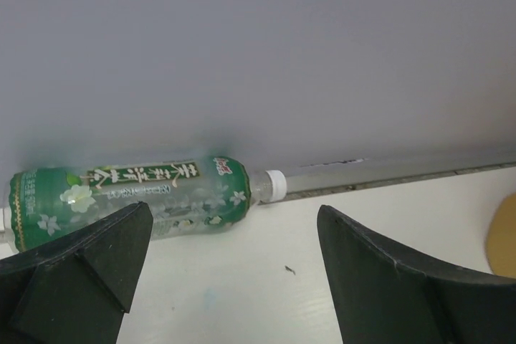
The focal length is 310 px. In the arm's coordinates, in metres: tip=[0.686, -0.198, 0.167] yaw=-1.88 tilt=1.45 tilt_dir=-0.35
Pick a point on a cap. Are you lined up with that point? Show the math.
Cap: at (277, 177)
Spot straight below the gripper: (183, 281)
Error right in the image ≈ 0.073 m
Error up in the image ≈ 0.094 m
Image right, in the arm's axes = (cos(yaw), sin(yaw)) = (cos(-1.88), sin(-1.88)) = (-0.304, -0.953)
Image up, in the arm's axes = (-sin(yaw), cos(yaw)) = (0.953, -0.304)
Move = error right × image right + error up × image up = 0.073 × (-0.304, -0.953) + 0.094 × (0.953, -0.304) = (0.067, -0.098) m
Goal = tip + move = (0.686, -0.198) + (0.067, -0.098) = (0.753, -0.296) m
Length of the move = √(0.067² + (-0.098)²) = 0.119 m
Lined up (within 0.02 m)? 0.119 ≥ 0.02, so no
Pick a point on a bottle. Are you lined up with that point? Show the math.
Bottle: at (199, 193)
Spot straight below the gripper: (183, 281)
Error right in the image ≈ -0.003 m
Error up in the image ≈ 0.057 m
Image right, in the arm's axes = (cos(yaw), sin(yaw)) = (cos(-1.88), sin(-1.88)) = (-0.304, -0.953)
Image up, in the arm's axes = (-sin(yaw), cos(yaw)) = (0.953, -0.304)
Move = error right × image right + error up × image up = -0.003 × (-0.304, -0.953) + 0.057 × (0.953, -0.304) = (0.055, -0.014) m
Goal = tip + move = (0.686, -0.198) + (0.055, -0.014) = (0.741, -0.212) m
Length of the move = √(0.055² + (-0.014)²) = 0.057 m
Lined up (within 0.02 m)? 0.057 ≥ 0.02, so no
